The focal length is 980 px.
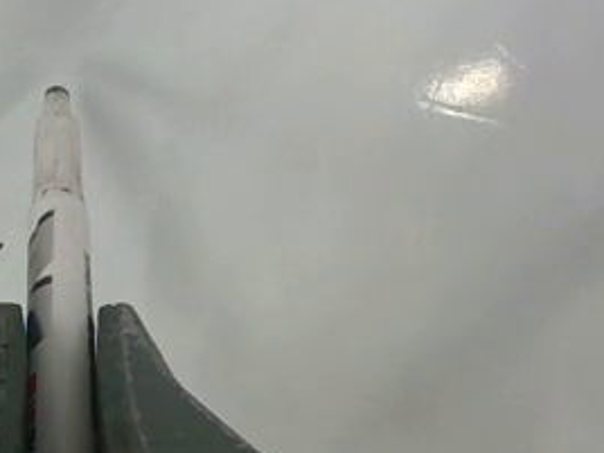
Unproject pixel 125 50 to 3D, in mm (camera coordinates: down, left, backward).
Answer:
(-33, 34, -182)

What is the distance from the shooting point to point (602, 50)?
0.180 m

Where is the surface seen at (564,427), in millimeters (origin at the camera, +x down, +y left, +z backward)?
(45, -57, -238)

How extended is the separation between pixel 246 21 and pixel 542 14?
0.162ft

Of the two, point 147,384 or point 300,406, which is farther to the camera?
point 300,406

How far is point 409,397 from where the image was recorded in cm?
23.5

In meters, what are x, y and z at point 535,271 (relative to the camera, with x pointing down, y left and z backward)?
(0.009, -0.045, -0.210)

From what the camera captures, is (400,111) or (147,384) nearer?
(147,384)

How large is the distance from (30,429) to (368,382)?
0.138m

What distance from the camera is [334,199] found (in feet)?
0.660

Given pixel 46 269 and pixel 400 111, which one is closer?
pixel 46 269

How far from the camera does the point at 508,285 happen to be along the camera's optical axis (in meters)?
0.213

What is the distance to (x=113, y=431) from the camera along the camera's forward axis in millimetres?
92

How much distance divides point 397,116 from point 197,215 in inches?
1.82

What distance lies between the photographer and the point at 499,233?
20.5 cm

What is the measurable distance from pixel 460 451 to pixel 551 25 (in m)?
0.111

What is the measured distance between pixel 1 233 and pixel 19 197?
0.012 m

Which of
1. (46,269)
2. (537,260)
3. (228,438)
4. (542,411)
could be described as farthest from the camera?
(542,411)

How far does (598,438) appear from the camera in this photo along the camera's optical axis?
239 mm

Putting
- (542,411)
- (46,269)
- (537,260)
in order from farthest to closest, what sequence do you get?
(542,411) > (537,260) > (46,269)

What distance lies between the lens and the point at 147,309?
22.3 centimetres

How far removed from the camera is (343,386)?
23.5cm
